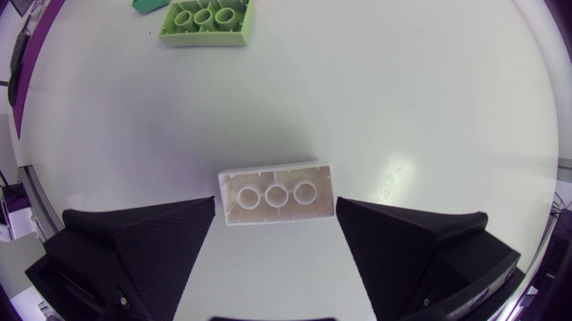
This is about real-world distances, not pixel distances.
The distance of the spot at pixel (346, 15) from the spot at pixel (180, 213) is about 17cm.
The spot at pixel (303, 228) has a depth from the camera of 13cm.
Behind the spot at pixel (180, 213), at a greater camera distance, sits the spot at pixel (424, 171), by 5cm.
Seen from the camera, the spot at pixel (295, 292) lies at a depth of 14cm.
A straight line from the spot at pixel (295, 292) to the spot at pixel (303, 228) would be 6cm long.
Looking through the camera, the spot at pixel (346, 15) is about 12cm away.
In this image, the depth of the spot at pixel (436, 100) is roughly 13cm.
Going straight from the spot at pixel (357, 26) to the spot at pixel (424, 171) covers 12cm.
